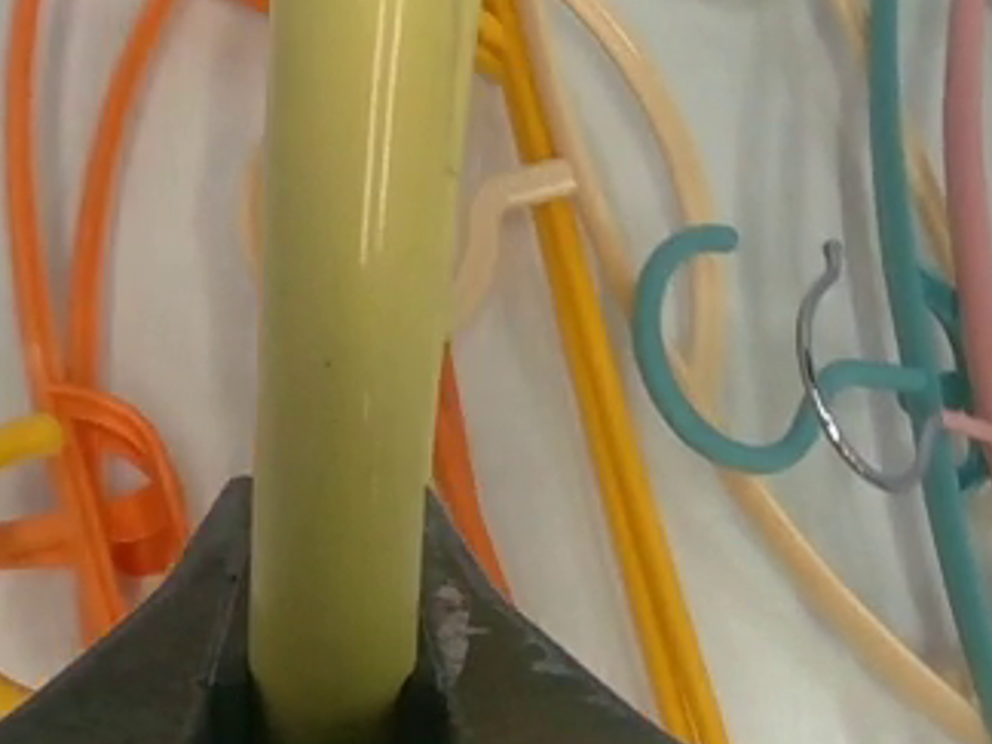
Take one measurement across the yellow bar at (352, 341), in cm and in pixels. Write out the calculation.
Physical span ≈ 1.2 cm
Edges: (261, 338), (439, 345)
Span in pixels = √((439 − 261)² + (345 − 338)²) = 178 px
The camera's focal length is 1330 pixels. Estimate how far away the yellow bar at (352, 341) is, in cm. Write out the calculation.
Distance from the camera = focal length × physical span ÷ span in pixels = 1330 × 1.2 ÷ 178 = 9.0 cm
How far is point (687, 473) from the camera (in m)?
0.35
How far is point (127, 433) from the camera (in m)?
0.30
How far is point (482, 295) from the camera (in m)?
0.34
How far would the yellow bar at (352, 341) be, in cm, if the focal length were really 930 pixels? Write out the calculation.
Distance from the camera = focal length × physical span ÷ span in pixels = 930 × 1.2 ÷ 178 = 6.3 cm
